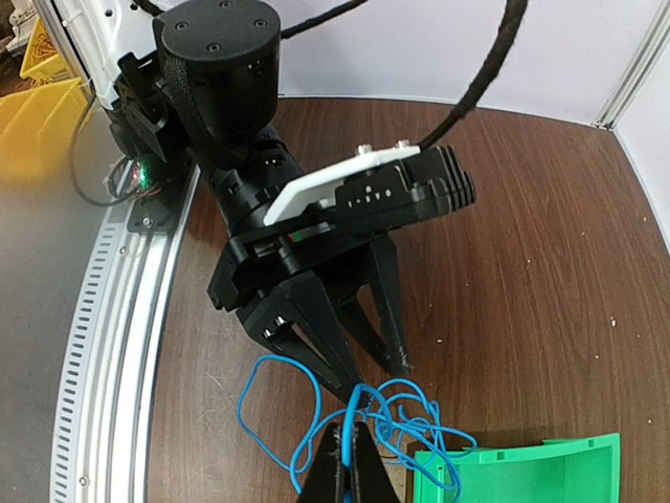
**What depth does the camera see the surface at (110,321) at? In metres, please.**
Around 0.338 m.

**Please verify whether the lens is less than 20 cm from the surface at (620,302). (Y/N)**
N.

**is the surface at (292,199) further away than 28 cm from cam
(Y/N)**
N.

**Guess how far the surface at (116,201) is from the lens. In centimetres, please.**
Close to 41.0 cm.

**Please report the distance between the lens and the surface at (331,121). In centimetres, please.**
Its depth is about 48.5 cm.

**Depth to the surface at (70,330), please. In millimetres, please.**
Somewhere near 329 mm.

